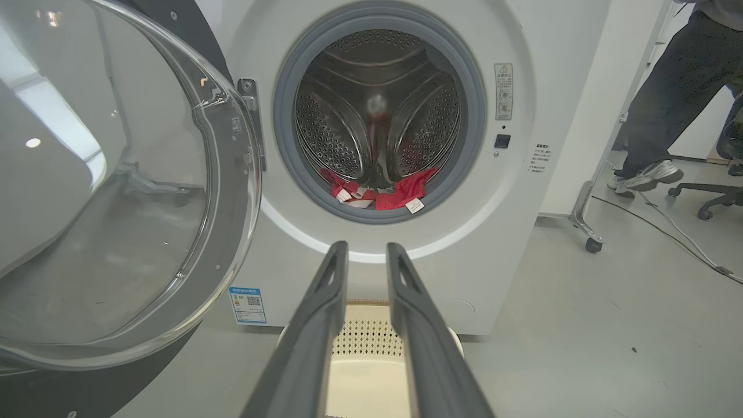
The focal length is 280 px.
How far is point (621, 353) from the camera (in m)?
0.695
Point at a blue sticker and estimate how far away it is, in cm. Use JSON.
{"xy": [246, 298], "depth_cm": 60.4}
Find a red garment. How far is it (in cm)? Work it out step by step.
Position in the image: (411, 186)
Edge pixels: (376, 206), (428, 180)
Size in the image = √((428 − 376)² + (206 − 180)²) = 58 px
Physical size ≈ 10.9 cm
Distance from the camera = focal length × physical size / size in the image = 280 × 10.9 / 58 = 52.6 cm
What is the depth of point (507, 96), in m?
0.428
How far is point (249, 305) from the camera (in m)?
0.611
